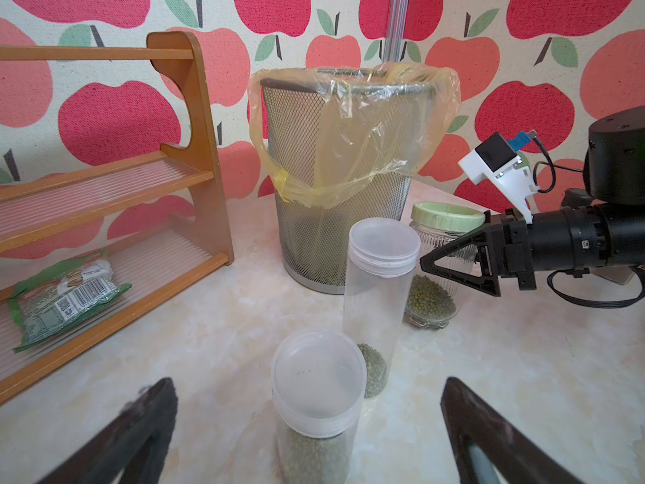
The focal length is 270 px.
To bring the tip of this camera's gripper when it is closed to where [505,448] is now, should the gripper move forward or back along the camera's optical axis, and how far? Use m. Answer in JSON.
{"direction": "back", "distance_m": 0.027}

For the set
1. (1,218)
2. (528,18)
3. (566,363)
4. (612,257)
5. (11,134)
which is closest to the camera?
(612,257)

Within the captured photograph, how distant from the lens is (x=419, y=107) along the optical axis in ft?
0.881

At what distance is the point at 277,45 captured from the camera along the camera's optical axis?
1.964ft

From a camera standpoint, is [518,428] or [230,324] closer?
[518,428]

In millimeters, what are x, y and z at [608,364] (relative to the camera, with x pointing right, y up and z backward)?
(341, -136, -343)

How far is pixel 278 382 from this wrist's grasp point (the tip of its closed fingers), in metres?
0.090

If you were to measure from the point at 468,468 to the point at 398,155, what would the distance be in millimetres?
255

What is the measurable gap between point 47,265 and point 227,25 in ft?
1.737

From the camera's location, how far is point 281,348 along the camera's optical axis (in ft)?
0.630

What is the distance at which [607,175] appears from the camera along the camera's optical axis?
0.724ft

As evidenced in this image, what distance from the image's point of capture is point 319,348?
0.632 feet

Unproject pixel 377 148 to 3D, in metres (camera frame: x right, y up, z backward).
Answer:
(0.054, 0.088, -0.272)

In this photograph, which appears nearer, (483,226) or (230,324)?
(483,226)

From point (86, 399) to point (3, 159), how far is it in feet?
1.246

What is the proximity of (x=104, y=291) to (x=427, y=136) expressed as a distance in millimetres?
429

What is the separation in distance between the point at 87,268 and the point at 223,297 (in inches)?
7.77

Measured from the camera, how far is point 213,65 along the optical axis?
530 mm

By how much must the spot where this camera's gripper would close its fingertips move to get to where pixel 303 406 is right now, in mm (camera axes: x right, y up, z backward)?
(-7, -43, -67)

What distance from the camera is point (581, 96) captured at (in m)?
0.540

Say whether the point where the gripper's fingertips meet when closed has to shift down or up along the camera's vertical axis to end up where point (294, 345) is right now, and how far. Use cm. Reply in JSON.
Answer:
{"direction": "down", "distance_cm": 2.0}

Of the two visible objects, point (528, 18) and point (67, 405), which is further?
point (528, 18)

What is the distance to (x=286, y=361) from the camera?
0.606ft

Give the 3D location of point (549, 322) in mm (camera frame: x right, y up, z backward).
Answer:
(313, -104, -391)

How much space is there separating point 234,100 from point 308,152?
1.314 feet

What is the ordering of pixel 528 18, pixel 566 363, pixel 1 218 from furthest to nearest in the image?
pixel 528 18 > pixel 566 363 > pixel 1 218

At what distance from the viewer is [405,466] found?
0.249 metres
